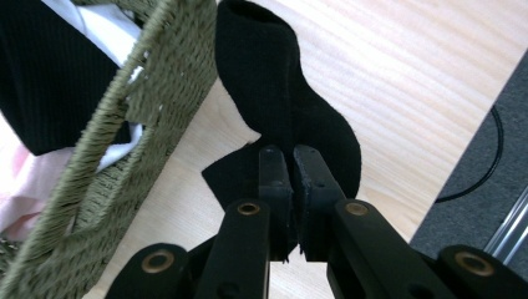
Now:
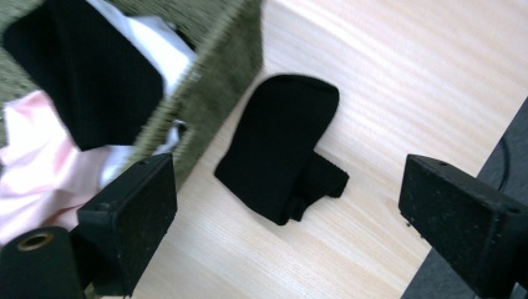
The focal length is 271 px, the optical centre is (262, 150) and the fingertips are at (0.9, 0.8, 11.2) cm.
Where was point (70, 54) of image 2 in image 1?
[10, 51]
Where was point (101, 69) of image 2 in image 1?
[50, 66]
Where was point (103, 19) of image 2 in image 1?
[49, 10]
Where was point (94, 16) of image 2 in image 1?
[38, 8]
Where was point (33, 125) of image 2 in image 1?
out of view
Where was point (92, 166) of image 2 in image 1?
[53, 170]
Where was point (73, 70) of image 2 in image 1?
[15, 70]
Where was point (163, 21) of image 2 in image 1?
[120, 10]
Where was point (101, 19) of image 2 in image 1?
[48, 10]
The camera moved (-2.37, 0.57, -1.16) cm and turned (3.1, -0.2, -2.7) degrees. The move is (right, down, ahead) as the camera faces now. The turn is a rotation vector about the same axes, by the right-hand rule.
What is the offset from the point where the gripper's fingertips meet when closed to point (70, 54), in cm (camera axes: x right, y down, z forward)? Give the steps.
Match in image 1: (10, 51)
Lens distortion: small
Corrected for the turn = (10, 51) rotated by (-3.1, 0.2, 2.7) degrees = (21, 56)
Shift in x = 21 − 70 = -49 px
Pixels from centre = 21 − 262 = -241 px
Depth = (focal length × move right − pixels from centre × move ahead) / shift = (271 × (-2.37) − (-241) × (-1.16)) / (-49) = (-642.27 − 279.56) / (-49) = -921.83 / (-49) = 18.8 cm
Right of the camera ≈ -13.5 cm
Down from the camera ≈ -6.7 cm
From the fingertips = (right, down, depth) − fingertips = (-13.5, -6.7, 18.8) − (0.9, 0.8, 11.2) = (-14.4, -7.5, 7.6) cm
If I closed now, would that point be between the fingertips? no
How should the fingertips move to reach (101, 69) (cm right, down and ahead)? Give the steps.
Match in image 1: (50, 66)
Lens distortion: small
Corrected for the turn = (50, 66) rotated by (-3.1, 0.2, 2.7) degrees = (59, 72)
Shift in x = 59 − 101 = -42 px
Pixels from centre = 59 − 262 = -203 px
Depth = (focal length × move right − pixels from centre × move ahead) / shift = (271 × (-2.37) − (-203) × (-1.16)) / (-42) = (-642.27 − 235.48) / (-42) = -877.75 / (-42) = 20.9 cm
Right of the camera ≈ -12.6 cm
Down from the camera ≈ -6.3 cm
From the fingertips = (right, down, depth) − fingertips = (-12.6, -6.3, 20.9) − (0.9, 0.8, 11.2) = (-13.5, -7.1, 9.7) cm
If I closed now, would that point be between the fingertips? no
